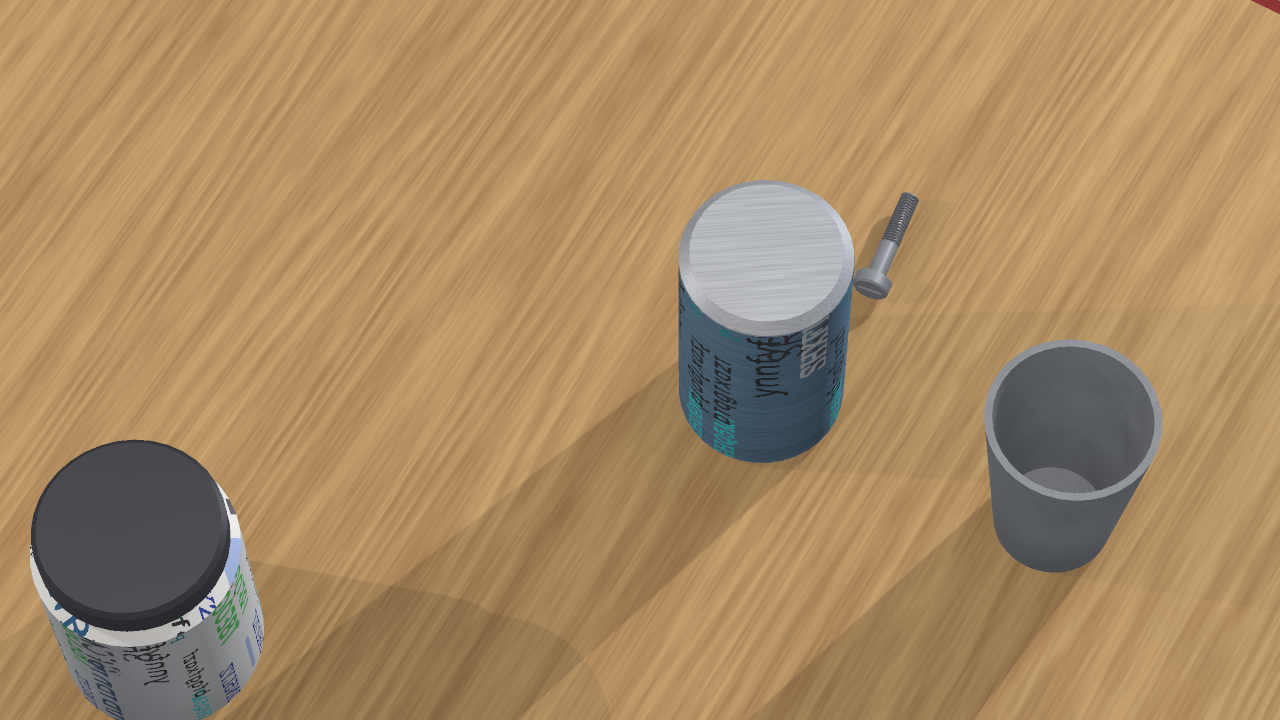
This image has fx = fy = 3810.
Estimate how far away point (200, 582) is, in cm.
138.0
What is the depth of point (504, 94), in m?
1.595
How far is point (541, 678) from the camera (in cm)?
148.0
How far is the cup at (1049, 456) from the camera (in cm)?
142.6
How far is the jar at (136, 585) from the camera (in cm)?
138.5
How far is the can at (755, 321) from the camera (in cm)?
143.4
